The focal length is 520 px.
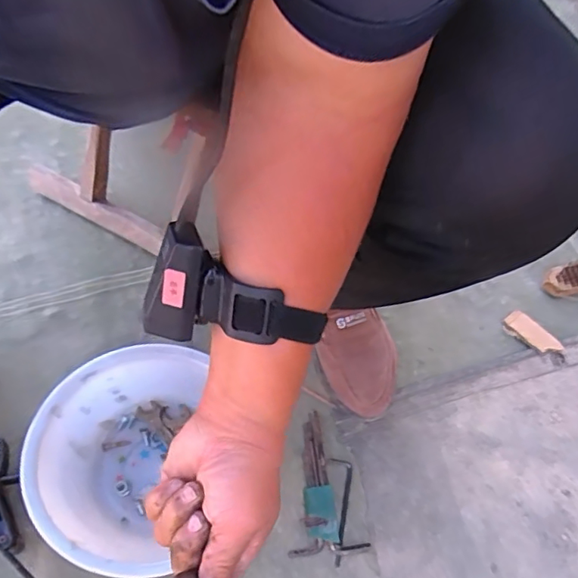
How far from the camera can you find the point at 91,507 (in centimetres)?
56.2

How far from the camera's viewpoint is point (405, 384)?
2.235 ft

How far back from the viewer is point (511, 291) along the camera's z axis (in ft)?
2.47

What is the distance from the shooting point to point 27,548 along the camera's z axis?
1.811 ft

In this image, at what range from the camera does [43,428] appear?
1.847 ft

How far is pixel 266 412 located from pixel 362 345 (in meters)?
0.35

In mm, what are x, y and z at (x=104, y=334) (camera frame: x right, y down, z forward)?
(-240, 70, 717)

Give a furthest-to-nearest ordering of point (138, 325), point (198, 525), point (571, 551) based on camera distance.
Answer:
point (138, 325)
point (571, 551)
point (198, 525)

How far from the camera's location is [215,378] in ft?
1.17

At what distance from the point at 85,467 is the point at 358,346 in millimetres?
357

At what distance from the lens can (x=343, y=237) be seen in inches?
12.88

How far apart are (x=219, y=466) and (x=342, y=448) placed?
1.095ft

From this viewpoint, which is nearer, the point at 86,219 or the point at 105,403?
the point at 105,403

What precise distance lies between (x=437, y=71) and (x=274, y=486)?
0.878ft

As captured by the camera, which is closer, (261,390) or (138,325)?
(261,390)

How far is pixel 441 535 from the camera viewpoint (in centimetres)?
56.7

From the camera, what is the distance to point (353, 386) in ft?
2.10

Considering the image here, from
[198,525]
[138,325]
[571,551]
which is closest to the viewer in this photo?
[198,525]

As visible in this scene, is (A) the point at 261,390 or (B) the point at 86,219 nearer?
(A) the point at 261,390

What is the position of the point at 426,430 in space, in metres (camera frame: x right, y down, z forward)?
(0.179, 0.188, 0.644)

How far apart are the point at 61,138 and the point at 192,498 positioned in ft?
2.25

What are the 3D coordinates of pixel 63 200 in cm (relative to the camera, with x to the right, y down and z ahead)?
(-30.4, -10.5, 79.2)

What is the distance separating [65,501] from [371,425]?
0.36 meters
